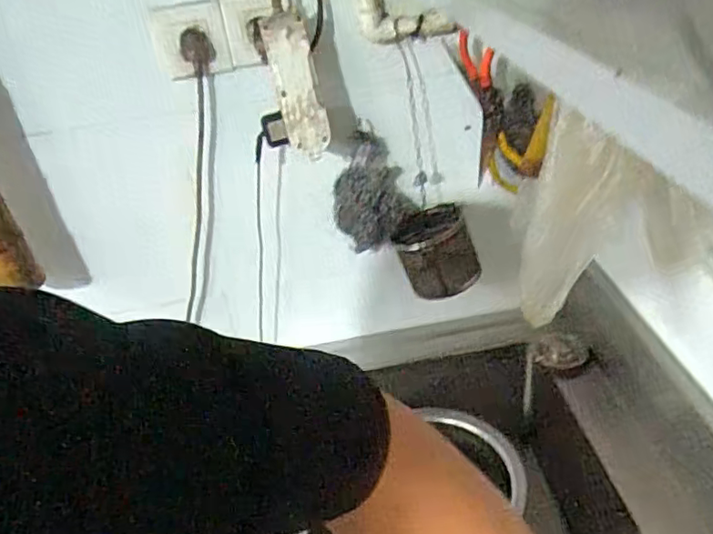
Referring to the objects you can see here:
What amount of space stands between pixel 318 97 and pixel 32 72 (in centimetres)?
42.1

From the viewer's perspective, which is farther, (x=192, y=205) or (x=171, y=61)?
(x=192, y=205)

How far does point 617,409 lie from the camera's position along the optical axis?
0.940m

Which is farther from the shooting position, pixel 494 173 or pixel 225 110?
pixel 494 173

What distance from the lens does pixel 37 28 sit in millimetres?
822

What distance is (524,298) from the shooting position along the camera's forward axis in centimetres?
63.9

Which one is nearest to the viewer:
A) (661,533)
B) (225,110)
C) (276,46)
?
(276,46)

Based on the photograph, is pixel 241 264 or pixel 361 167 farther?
pixel 241 264

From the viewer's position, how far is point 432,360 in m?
1.029

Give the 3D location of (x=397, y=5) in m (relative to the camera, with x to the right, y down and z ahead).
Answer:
(0.051, -0.325, 0.747)

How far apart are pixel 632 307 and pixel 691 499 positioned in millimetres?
290

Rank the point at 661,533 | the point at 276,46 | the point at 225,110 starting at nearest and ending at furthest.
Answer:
the point at 276,46
the point at 225,110
the point at 661,533

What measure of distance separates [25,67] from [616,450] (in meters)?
1.035

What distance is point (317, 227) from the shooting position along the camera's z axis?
0.901m

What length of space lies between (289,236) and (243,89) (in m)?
0.248

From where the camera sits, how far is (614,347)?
940 millimetres

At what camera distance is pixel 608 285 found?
93.3cm

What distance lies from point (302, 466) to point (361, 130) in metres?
0.598

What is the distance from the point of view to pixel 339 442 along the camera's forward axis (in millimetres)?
339

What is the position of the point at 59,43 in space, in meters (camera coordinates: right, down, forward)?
(-0.401, -0.303, 0.822)

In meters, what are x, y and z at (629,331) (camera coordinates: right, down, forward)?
(0.424, 0.100, 0.927)

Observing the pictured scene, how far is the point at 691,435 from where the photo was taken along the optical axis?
2.901 feet

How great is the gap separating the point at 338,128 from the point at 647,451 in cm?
67.4
